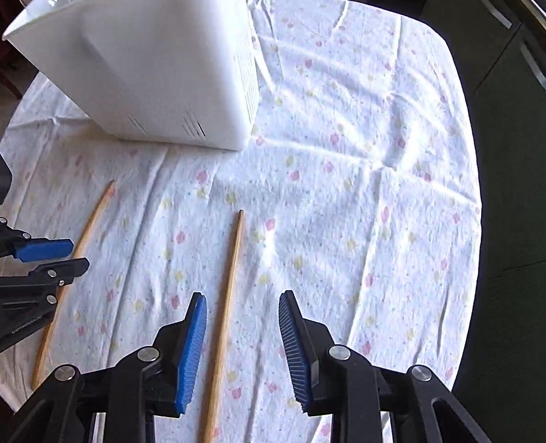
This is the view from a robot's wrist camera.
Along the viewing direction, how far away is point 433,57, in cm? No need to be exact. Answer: 25 cm
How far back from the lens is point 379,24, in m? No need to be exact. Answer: 0.26 m
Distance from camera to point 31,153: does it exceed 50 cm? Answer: No
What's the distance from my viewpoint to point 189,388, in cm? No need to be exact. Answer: 7 cm
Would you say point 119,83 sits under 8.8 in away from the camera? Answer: Yes
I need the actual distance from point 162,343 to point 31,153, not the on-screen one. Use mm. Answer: 322 mm
